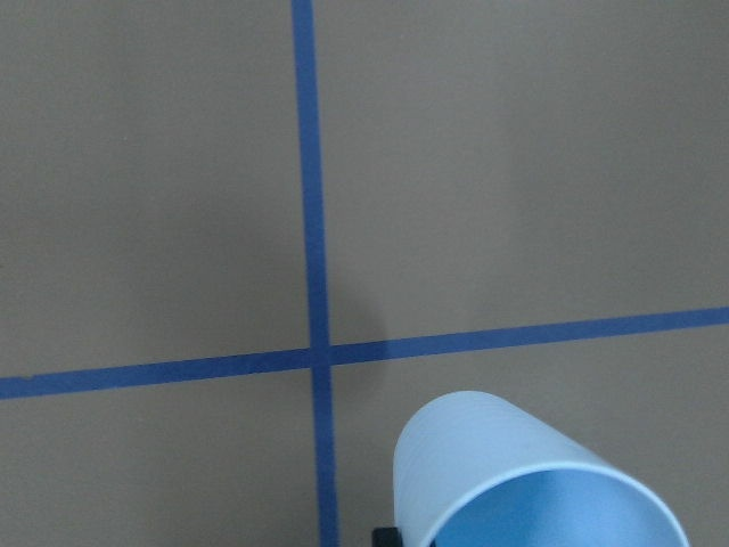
### How far does the camera sit from the surface at (x=85, y=141)? (Unit: centimeters) Use a full sentence.
From the lens, the surface at (x=85, y=141) is about 24.1 centimeters away.

### closest to cam between the surface at (x=695, y=21) and the surface at (x=85, y=347)? Use a full sentence.
In the depth comparison of the surface at (x=695, y=21) and the surface at (x=85, y=347), the closer one is the surface at (x=85, y=347).

### Looking at this photo, is the surface at (x=31, y=374) farther from the camera than the surface at (x=715, y=459)? Yes or no?
No

### Would the surface at (x=198, y=31) be more than 10 centimeters from the camera in this shot? Yes or no?
Yes

